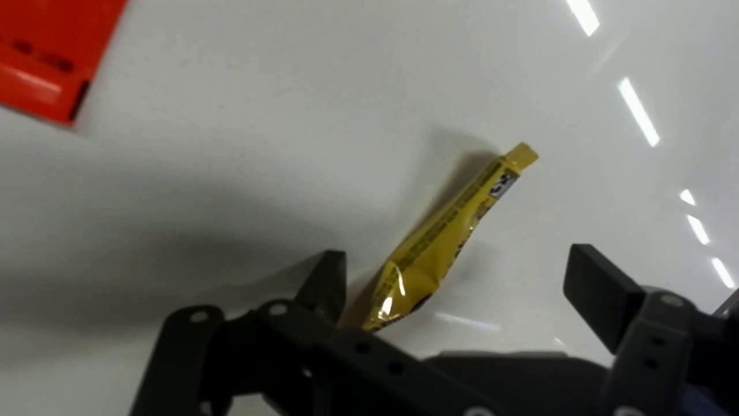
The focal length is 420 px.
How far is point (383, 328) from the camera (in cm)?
19.4
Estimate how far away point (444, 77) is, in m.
0.134
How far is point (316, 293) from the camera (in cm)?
12.1
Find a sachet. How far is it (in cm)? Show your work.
Position in the image: (441, 245)
Opposite edges: (427, 219), (459, 251)
Span in pixels = √((459 - 427)² + (251 - 219)²) = 45 px
Actual span ≈ 1.8 cm
Depth = focal length × actual span / span in pixels = 420 × 1.8 / 45 = 16.8 cm
